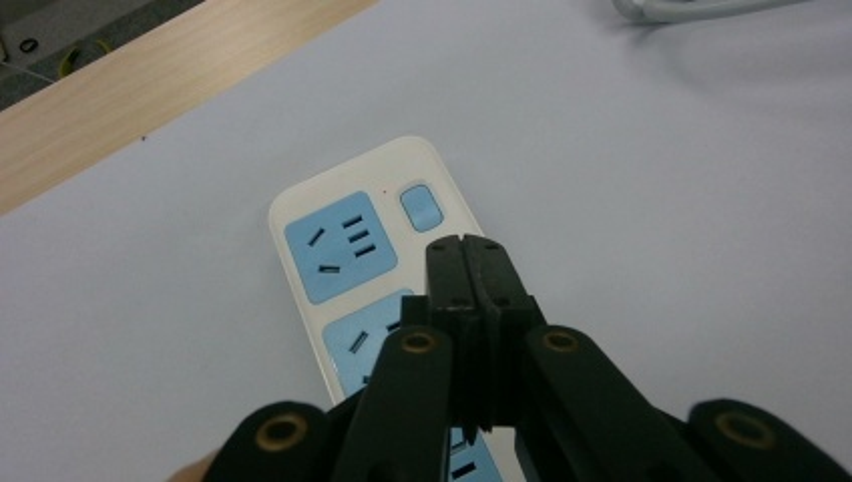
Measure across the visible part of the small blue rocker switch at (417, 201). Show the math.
Real size: about 1.8 cm
Opposite edges: (410, 186), (431, 228)
Size in the image = sqrt((431 - 410)^2 + (228 - 186)^2) = 47 px
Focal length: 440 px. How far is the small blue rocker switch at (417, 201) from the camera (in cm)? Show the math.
Distance from the camera = focal length * real size / size in the image = 440 * 1.8 / 47 = 16.9 cm
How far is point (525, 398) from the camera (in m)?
0.073
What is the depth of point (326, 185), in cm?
16.9
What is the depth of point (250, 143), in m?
0.217
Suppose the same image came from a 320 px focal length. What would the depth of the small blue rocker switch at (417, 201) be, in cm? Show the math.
Distance from the camera = focal length * real size / size in the image = 320 * 1.8 / 47 = 12.3 cm
